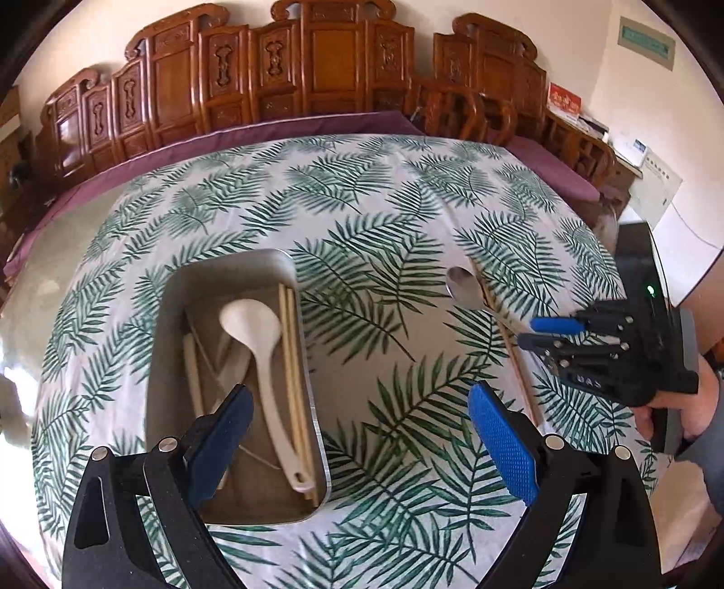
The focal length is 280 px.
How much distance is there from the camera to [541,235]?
368 mm

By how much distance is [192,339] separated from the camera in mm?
224

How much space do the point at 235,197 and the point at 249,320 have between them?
0.261 metres

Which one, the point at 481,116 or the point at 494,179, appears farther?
the point at 481,116

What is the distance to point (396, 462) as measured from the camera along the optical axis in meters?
0.185

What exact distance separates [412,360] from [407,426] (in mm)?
59

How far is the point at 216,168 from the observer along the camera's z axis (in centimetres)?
43.3

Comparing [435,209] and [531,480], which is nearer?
[531,480]

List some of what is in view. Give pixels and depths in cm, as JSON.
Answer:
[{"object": "white spoon", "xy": [257, 335], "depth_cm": 20.8}]

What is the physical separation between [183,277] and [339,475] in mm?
212

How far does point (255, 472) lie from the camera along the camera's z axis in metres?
0.171

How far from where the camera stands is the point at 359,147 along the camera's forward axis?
49.0 centimetres

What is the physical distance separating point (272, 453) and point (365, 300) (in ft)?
0.537

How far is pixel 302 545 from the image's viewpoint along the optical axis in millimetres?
142

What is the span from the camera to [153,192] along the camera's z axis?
39.2cm

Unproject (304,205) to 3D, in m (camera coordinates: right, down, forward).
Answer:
(-0.078, -0.141, 0.359)

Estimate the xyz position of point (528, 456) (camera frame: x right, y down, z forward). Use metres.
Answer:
(0.051, 0.045, 0.065)

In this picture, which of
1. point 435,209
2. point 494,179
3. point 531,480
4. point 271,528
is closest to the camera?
point 531,480
